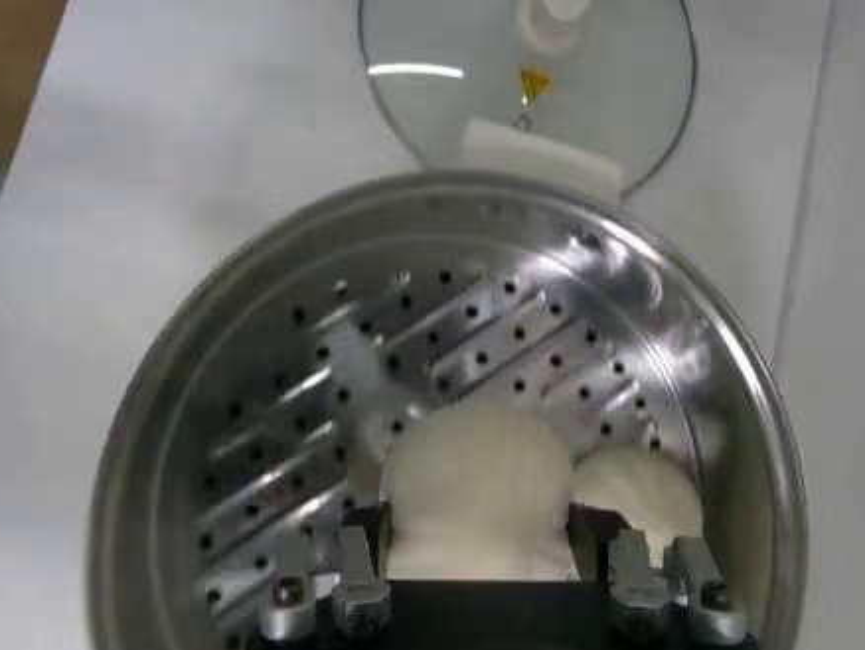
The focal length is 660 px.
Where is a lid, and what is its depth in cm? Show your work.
Location: (567, 70)
Endpoints: (378, 95), (692, 95)
Apparent size = 692 - 378 = 314 px
Physical size ~ 27.0 cm
Depth = focal length * physical size / apparent size = 660 * 27.0 / 314 = 56.8 cm
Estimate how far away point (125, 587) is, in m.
0.244
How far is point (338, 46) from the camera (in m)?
0.504
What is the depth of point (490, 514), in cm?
22.7
